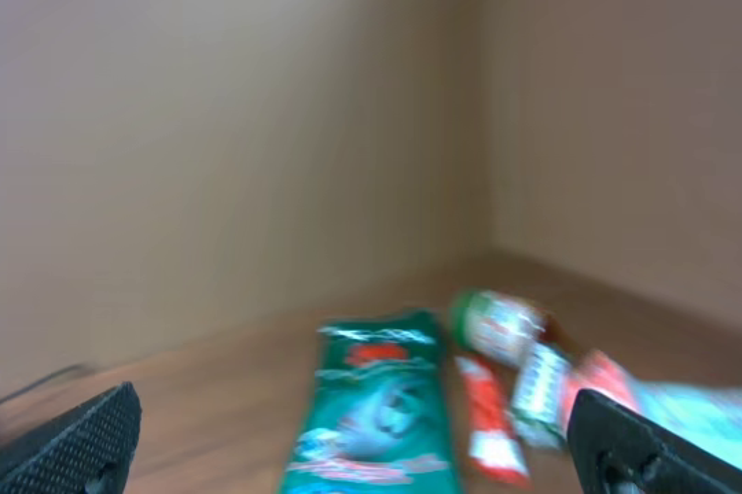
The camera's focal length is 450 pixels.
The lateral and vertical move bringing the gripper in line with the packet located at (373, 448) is 1.4 centimeters right and 23.0 centimeters down.
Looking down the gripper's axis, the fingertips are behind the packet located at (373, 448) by 19.0 centimeters.
